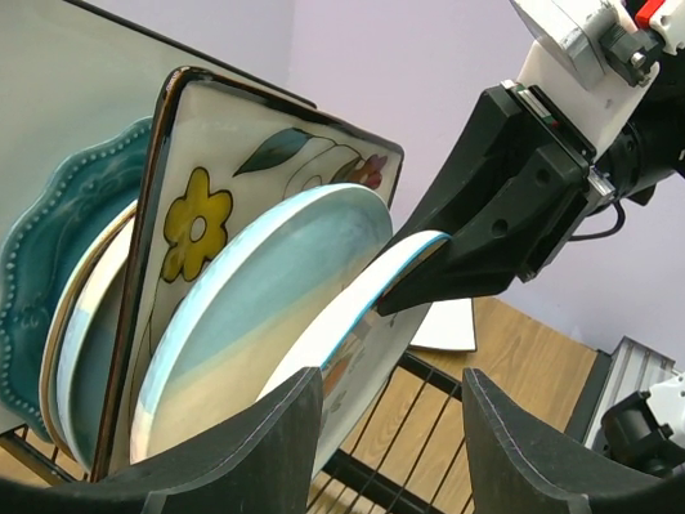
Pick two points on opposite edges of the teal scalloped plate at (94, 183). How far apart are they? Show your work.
True span ≈ 12.5 cm
Opposite edges: (4, 402), (97, 144)
Span in the image = √((97 − 4)² + (402 − 144)²) = 274 px
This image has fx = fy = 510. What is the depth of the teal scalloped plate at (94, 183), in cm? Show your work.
Depth = focal length × true span ÷ span in the image = 510 × 12.5 ÷ 274 = 23.3 cm
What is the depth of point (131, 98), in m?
0.24
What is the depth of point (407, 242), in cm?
25.0
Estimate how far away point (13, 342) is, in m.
0.22
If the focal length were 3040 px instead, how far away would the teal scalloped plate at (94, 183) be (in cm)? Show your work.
Depth = focal length × true span ÷ span in the image = 3040 × 12.5 ÷ 274 = 138.7 cm
